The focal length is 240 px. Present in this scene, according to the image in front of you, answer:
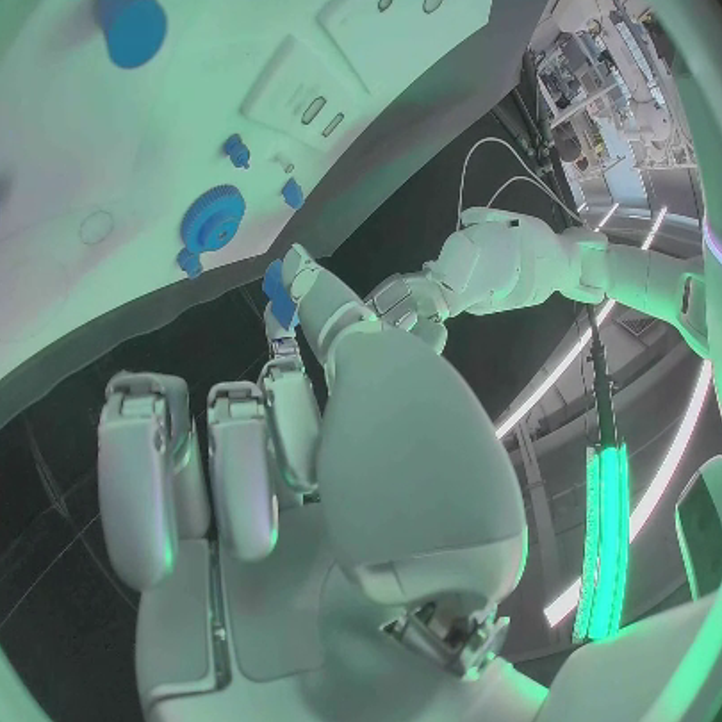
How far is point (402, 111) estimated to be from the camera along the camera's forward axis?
0.243 meters

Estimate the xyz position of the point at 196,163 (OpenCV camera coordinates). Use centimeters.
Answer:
(-10.7, -10.6, 11.5)

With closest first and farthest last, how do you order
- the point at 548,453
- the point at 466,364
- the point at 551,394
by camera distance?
the point at 466,364
the point at 548,453
the point at 551,394

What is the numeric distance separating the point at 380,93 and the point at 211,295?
32.2cm

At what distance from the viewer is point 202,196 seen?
14.4 cm

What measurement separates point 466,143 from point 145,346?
114.7cm

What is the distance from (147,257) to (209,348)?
0.816m

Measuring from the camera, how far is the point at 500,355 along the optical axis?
3.798ft

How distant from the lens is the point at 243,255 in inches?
11.79

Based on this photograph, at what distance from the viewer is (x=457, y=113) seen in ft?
1.150

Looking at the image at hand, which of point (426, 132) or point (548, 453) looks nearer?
point (426, 132)

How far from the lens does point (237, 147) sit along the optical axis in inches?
4.95

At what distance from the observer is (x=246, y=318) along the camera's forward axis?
982 mm

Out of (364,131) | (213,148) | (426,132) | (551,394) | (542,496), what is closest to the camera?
(213,148)

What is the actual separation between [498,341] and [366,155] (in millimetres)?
1095

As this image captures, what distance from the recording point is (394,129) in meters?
0.280

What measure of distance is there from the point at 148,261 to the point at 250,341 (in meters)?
0.885

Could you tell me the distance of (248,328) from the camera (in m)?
0.981

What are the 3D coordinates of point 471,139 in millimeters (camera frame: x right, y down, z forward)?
(315, -486, 523)

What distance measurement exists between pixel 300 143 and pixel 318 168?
0.225ft

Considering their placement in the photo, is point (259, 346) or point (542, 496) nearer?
point (259, 346)

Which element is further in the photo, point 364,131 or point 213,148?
point 364,131

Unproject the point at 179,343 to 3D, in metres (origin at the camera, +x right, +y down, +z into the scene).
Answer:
(-0.680, -0.053, 0.743)
